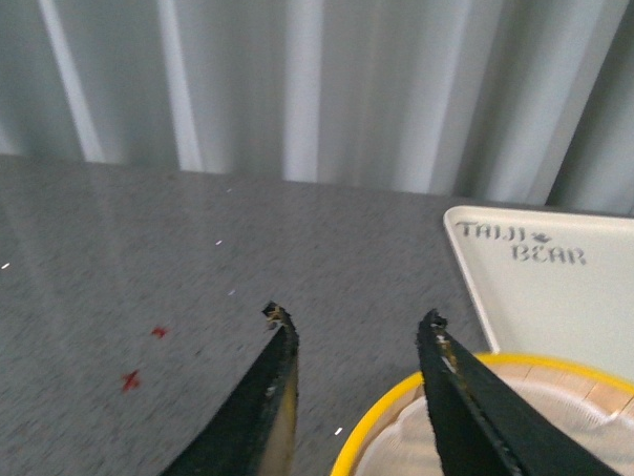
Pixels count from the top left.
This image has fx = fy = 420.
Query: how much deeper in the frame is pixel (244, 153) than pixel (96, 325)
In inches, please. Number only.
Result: 9.9
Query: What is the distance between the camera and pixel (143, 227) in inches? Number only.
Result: 18.2
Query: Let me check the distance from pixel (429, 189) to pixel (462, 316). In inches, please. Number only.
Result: 9.4
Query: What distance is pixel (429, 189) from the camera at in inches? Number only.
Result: 22.0
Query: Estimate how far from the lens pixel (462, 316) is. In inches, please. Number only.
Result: 14.2
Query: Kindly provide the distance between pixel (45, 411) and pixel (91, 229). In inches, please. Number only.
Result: 9.3
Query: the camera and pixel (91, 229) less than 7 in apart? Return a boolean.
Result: False
